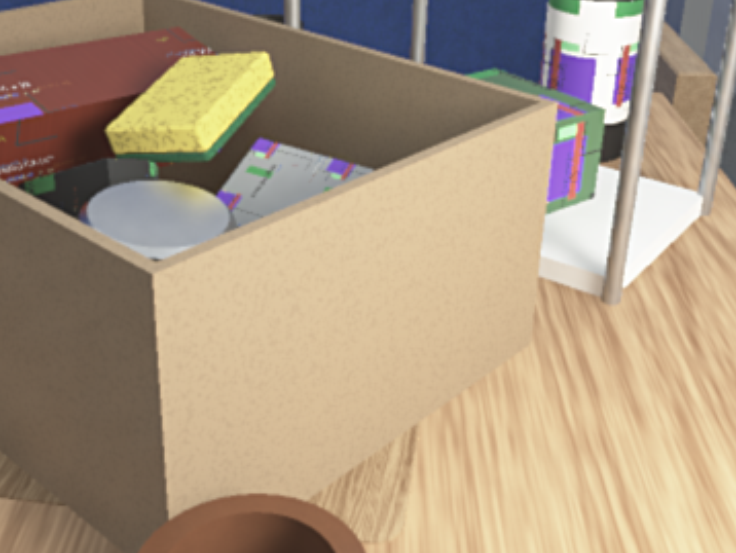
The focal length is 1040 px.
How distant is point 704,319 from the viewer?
0.733 meters

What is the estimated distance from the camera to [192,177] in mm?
875

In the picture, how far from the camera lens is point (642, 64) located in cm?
65.9

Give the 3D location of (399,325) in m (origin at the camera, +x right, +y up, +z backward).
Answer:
(0.017, -0.026, -0.565)

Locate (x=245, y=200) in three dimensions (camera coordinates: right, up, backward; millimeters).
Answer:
(-74, 46, -623)

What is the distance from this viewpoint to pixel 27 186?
0.661 metres

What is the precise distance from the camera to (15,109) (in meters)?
0.640

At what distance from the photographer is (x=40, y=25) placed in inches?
30.53

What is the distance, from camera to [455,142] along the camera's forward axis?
1.803ft

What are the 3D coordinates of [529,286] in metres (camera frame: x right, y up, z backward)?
(0.103, -0.006, -0.666)

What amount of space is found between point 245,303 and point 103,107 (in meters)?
0.278

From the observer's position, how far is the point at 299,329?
499 millimetres

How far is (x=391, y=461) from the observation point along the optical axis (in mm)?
585
